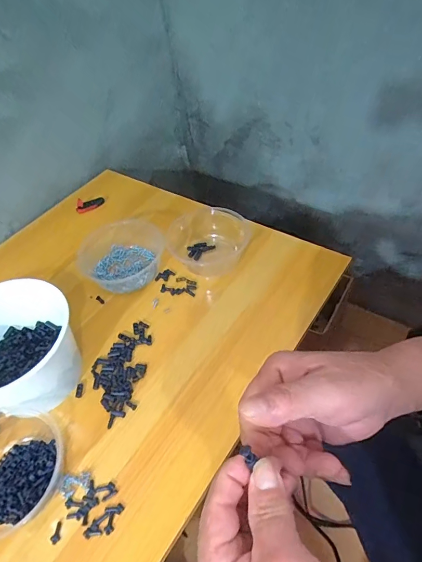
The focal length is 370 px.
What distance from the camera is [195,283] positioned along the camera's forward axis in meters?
0.606

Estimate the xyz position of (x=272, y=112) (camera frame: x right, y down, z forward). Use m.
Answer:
(0.137, -0.375, 0.834)

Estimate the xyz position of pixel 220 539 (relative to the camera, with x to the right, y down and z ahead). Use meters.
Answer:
(0.005, 0.143, 0.208)

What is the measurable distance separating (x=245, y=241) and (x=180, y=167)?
0.520 meters

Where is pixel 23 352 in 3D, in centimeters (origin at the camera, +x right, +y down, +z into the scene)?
(-26.2, 10.0, 52.2)

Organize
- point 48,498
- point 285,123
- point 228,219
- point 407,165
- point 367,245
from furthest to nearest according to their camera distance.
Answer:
point 367,245 → point 285,123 → point 407,165 → point 228,219 → point 48,498

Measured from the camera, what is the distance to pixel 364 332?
3.611 ft

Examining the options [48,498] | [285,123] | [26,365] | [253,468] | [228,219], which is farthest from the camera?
[285,123]

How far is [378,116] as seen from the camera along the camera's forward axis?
2.344 ft

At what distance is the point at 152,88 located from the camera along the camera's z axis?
0.918 m

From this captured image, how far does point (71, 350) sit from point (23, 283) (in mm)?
109

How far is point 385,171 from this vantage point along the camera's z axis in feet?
2.641

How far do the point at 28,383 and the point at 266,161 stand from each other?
781 mm

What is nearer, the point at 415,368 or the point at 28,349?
the point at 415,368

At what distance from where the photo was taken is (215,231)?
0.662m

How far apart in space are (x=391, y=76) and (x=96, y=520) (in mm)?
763

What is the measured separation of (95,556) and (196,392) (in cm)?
20.1

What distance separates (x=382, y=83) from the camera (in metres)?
0.643

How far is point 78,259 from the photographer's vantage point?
62.8 cm

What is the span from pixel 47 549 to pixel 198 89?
2.957 ft

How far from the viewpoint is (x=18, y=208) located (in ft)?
2.429

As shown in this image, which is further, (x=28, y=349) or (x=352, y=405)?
(x=28, y=349)
